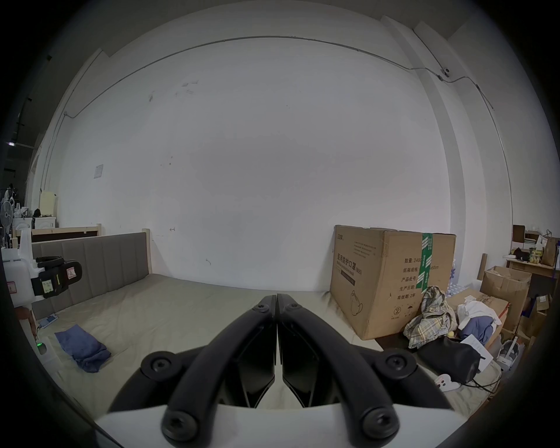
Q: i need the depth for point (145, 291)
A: That's 79.2 centimeters.
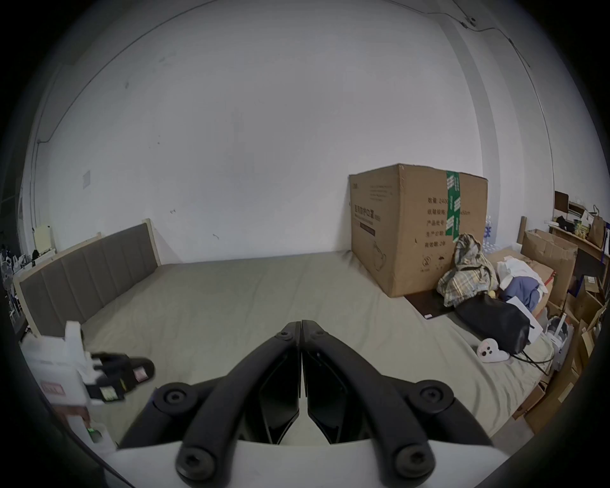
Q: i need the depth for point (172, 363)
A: That's 35.3 centimeters.
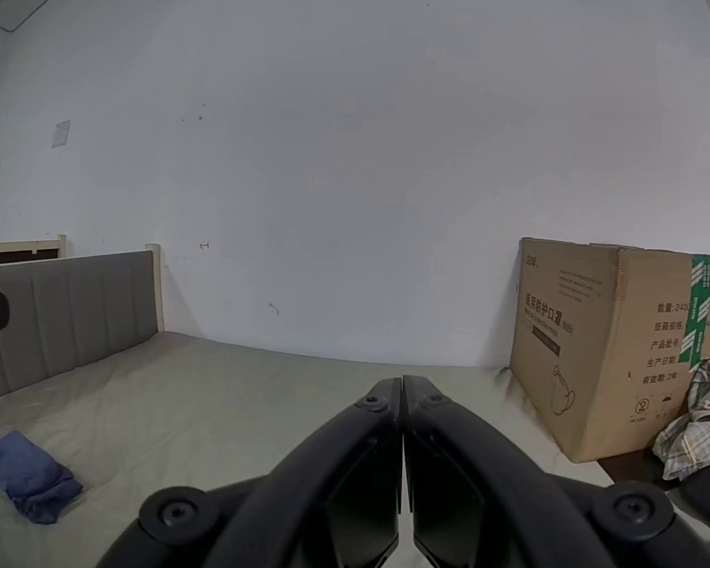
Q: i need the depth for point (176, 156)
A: That's 123.8 centimeters.
